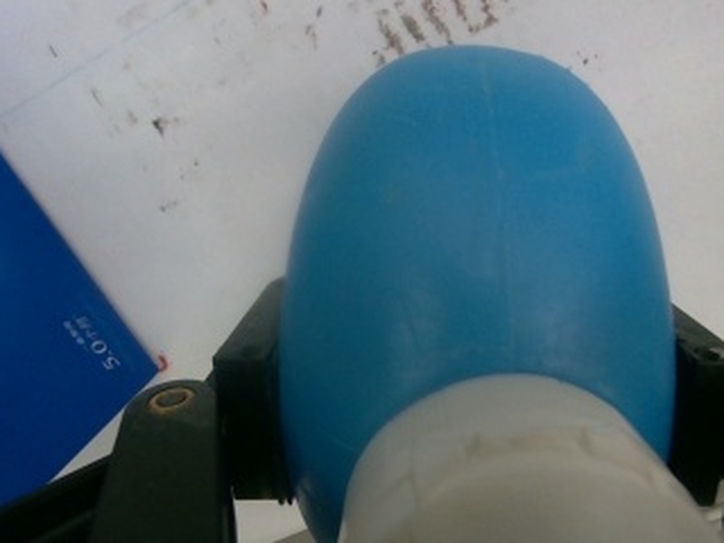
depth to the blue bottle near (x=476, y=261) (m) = 0.068
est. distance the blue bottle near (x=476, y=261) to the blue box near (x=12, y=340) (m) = 0.230
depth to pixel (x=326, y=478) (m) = 0.072
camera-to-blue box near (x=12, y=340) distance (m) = 0.223
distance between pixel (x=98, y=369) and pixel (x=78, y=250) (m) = 0.069
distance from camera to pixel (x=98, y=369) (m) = 0.257
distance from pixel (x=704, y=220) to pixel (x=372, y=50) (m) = 0.197
